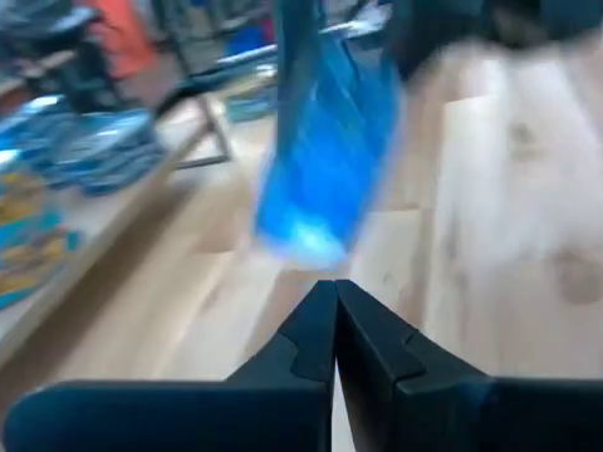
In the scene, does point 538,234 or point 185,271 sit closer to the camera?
point 538,234

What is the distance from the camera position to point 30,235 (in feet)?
0.776

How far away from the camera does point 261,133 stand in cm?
43.4

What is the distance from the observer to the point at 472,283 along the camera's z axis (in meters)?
0.194

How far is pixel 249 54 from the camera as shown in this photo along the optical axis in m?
0.681

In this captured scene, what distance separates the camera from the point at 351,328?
0.081m

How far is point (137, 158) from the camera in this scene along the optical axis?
317 millimetres

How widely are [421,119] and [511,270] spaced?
0.603 feet

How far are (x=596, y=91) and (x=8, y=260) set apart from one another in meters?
0.397

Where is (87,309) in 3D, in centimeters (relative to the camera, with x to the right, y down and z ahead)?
(-15.2, 5.9, 28.7)

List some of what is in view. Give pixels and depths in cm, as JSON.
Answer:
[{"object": "tin", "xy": [329, 151], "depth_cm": 14.8}]

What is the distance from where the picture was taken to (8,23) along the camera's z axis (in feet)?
11.003

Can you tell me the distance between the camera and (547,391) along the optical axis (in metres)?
0.035

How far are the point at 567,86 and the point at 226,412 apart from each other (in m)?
0.359

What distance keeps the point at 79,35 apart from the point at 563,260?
454.0 cm

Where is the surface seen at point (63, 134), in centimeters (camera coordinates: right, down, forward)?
(-21.0, -8.0, 35.7)

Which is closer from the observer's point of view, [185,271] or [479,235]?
[479,235]

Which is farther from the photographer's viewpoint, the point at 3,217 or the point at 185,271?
the point at 185,271
